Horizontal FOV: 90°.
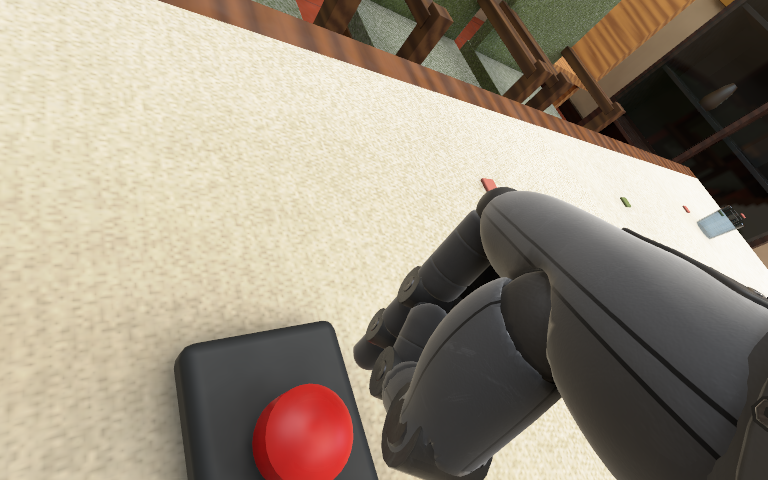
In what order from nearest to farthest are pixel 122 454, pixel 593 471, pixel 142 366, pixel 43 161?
pixel 122 454, pixel 142 366, pixel 43 161, pixel 593 471

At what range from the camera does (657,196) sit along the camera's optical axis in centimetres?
100.1

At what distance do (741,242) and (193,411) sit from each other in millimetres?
1809

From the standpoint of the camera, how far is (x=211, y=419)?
179 mm

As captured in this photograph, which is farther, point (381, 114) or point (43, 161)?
point (381, 114)

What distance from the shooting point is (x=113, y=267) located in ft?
0.687

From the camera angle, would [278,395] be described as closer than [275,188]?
Yes

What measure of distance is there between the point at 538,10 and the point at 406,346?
6.003 feet

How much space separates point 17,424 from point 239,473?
0.306 feet

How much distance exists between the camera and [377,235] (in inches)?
13.31

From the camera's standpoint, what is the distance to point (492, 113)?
64.0 cm

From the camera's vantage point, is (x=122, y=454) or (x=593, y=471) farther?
(x=593, y=471)

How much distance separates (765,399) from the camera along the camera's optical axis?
4.3 centimetres

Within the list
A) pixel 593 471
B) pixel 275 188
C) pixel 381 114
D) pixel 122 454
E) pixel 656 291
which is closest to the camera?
pixel 656 291

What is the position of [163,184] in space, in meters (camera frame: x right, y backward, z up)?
(-0.144, -0.250, 0.036)

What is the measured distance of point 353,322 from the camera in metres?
0.278

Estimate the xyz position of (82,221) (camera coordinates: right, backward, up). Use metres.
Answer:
(-0.167, -0.212, 0.010)

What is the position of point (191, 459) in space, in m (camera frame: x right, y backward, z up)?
(-0.087, -0.173, -0.099)

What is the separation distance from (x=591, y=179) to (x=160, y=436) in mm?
806

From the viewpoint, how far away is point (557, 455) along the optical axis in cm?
32.6

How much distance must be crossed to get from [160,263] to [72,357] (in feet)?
0.204

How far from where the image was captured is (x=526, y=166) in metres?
0.608

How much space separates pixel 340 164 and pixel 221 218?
0.132 meters
